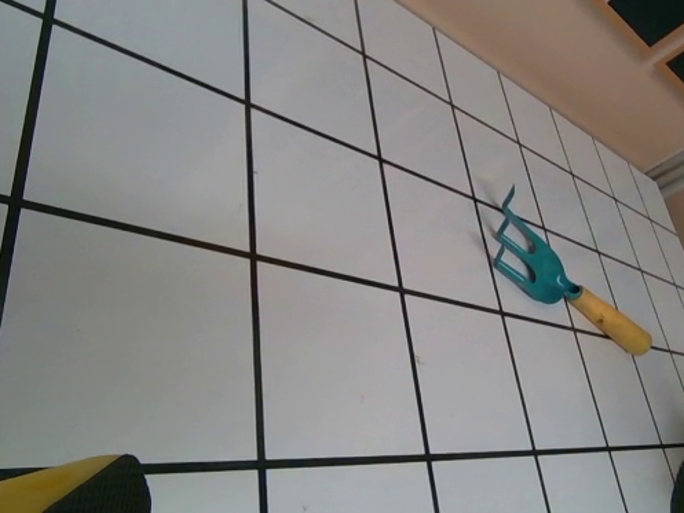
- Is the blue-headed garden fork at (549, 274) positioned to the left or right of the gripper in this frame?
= right
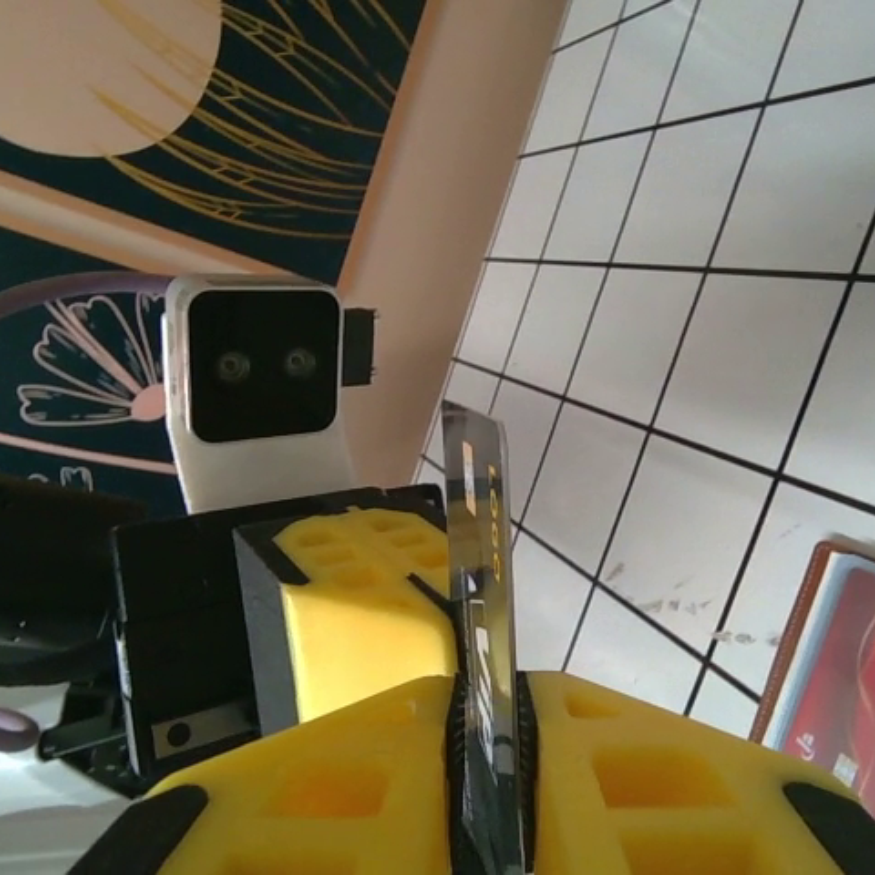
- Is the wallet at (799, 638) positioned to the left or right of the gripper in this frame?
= right
